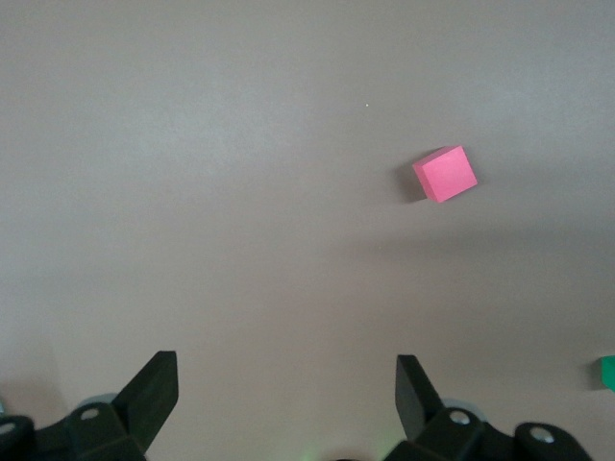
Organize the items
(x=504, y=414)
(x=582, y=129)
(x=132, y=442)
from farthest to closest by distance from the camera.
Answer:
(x=504, y=414), (x=582, y=129), (x=132, y=442)

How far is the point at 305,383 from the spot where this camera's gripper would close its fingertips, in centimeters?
53.9

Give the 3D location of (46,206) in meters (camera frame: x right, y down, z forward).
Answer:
(-0.441, -0.046, 0.616)

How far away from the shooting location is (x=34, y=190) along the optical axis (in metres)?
0.611

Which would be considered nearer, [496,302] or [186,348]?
[496,302]

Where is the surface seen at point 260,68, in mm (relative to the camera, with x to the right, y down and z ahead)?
(-74, -247, 552)

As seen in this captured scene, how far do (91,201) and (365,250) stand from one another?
1.500ft

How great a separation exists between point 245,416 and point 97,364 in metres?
0.288

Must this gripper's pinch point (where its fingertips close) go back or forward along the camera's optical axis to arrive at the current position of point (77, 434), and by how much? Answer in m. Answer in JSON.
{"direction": "back", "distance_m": 0.068}

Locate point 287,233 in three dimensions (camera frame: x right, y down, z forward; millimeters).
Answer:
(-37, -1, 605)

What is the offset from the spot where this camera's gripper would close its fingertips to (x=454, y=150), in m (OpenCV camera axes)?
(0.206, -0.177, 0.342)

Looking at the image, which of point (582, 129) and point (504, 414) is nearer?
point (582, 129)

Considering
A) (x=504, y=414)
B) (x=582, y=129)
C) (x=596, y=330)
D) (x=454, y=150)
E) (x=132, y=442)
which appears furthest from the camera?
(x=504, y=414)

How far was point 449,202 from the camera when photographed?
0.580 m

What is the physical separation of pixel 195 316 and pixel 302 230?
0.797 feet

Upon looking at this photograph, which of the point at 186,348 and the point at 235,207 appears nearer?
the point at 235,207

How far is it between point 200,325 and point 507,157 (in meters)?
0.570

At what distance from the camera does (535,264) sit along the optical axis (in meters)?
0.595

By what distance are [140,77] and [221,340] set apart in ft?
1.467

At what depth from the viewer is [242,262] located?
0.620 meters

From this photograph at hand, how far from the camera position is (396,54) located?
0.538 meters

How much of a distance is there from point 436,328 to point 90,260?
60.1 cm

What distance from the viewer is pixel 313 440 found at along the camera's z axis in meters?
0.688

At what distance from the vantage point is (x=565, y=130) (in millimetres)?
549

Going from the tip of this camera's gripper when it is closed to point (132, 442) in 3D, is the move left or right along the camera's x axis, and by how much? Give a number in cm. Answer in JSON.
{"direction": "left", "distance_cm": 3.2}

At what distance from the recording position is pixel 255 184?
1.937ft

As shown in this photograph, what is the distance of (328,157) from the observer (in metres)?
0.575
